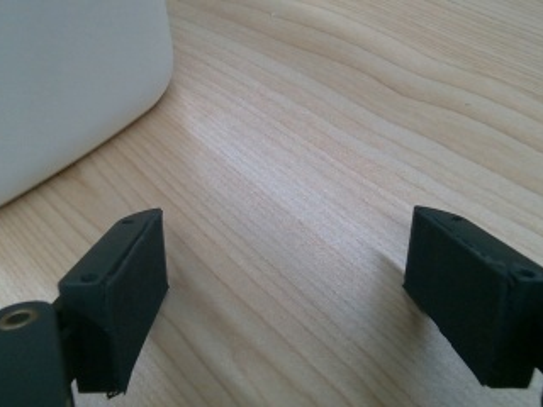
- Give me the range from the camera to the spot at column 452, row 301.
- 7.3 centimetres.
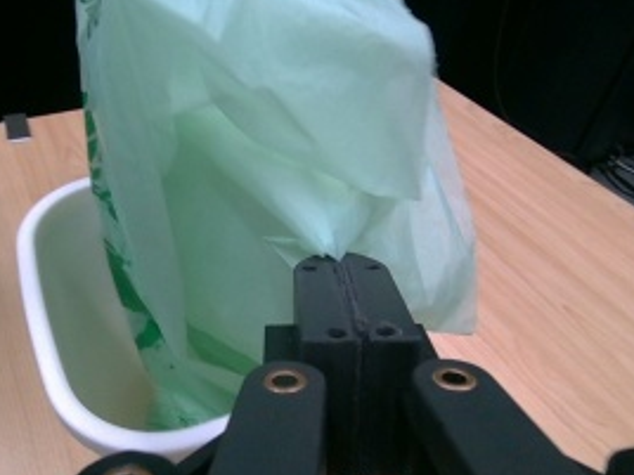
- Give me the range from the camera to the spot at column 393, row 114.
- 12.3 centimetres.
